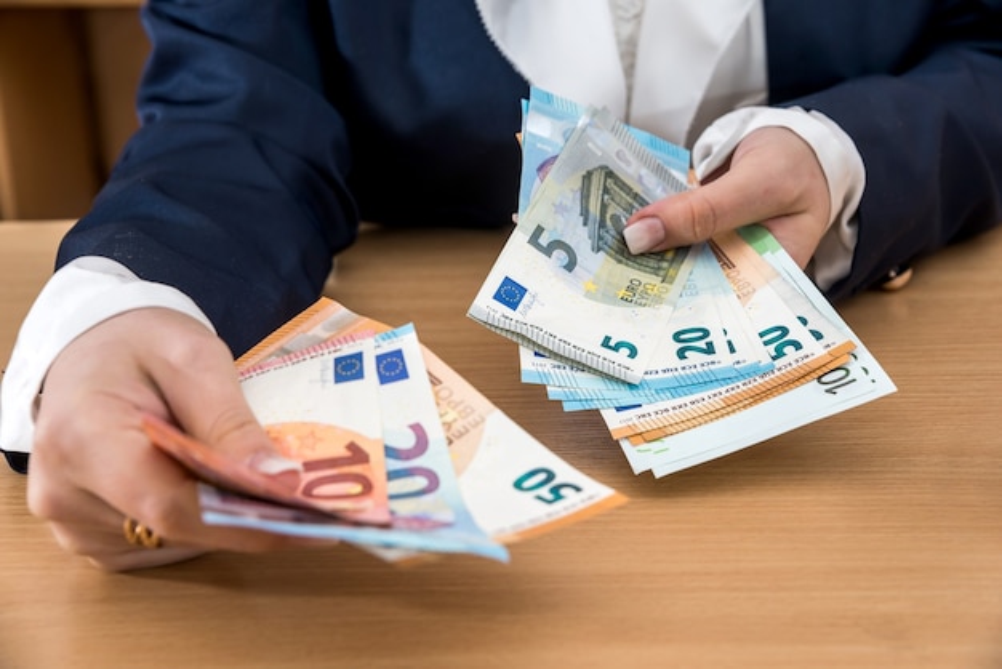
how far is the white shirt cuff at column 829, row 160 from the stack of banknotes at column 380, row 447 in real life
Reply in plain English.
From the stack of banknotes at column 380, row 447 to the white shirt cuff at column 829, row 160 it is 261 millimeters.

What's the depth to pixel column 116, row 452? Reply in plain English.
Along the camera's viewing axis, pixel column 116, row 452 is 550 millimeters out.

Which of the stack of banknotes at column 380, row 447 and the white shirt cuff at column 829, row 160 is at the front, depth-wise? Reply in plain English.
From the camera's viewpoint, the closer of the stack of banknotes at column 380, row 447 and the white shirt cuff at column 829, row 160 is the stack of banknotes.

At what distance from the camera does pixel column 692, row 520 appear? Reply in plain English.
From where the picture was taken, pixel column 692, row 520 is about 612 millimeters away.

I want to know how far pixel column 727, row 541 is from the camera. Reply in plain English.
The range from the camera to pixel column 727, row 541 is 601 millimeters.

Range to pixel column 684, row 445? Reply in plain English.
From where the picture was taken, pixel column 684, row 445 is about 631 millimeters away.

